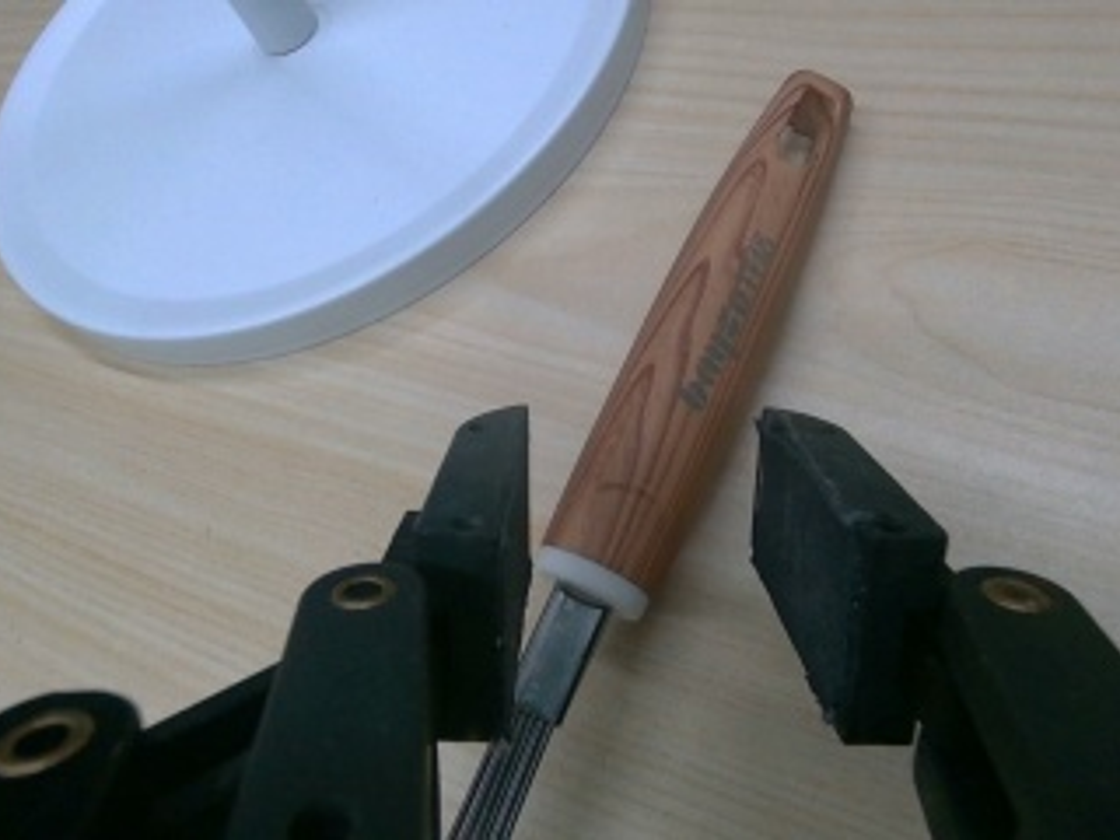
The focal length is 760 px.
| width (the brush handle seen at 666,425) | 2.1 cm |
